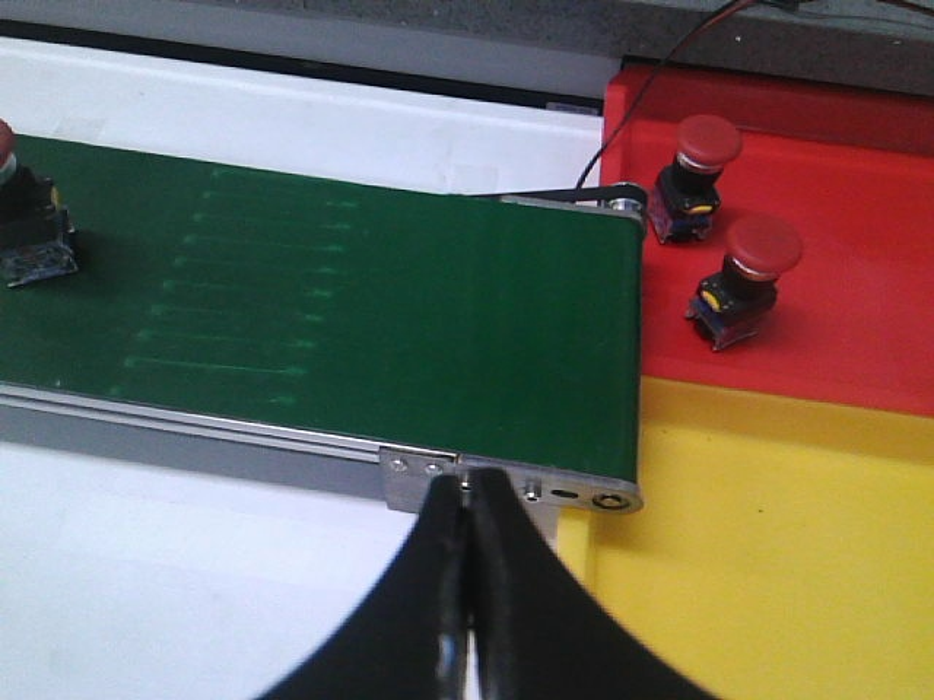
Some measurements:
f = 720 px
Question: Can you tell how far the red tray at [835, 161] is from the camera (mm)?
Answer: approximately 515 mm

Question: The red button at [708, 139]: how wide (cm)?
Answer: approximately 3.5 cm

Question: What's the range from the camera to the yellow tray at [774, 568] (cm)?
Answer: approximately 35.1 cm

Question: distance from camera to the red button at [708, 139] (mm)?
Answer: approximately 410 mm

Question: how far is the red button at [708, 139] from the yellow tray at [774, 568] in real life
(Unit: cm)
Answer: approximately 23.2 cm

